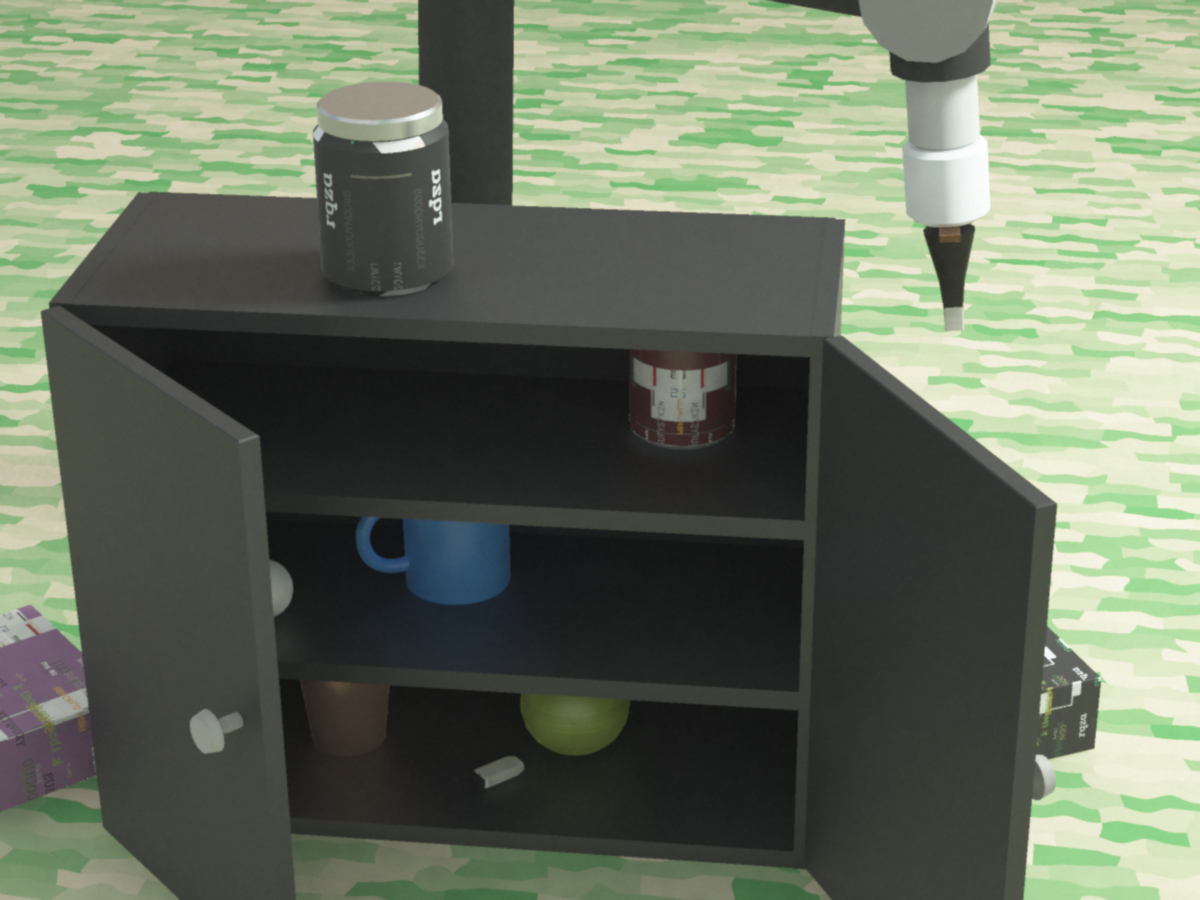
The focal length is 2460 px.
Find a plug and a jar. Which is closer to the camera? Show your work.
Plug: at (496, 772), depth ≈ 180.2 cm
Jar: at (383, 188), depth ≈ 157.2 cm
Comparison: 157.2 < 180.2
Closer to the camera: jar
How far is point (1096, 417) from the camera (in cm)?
237.2
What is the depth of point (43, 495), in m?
2.247
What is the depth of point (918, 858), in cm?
156.1
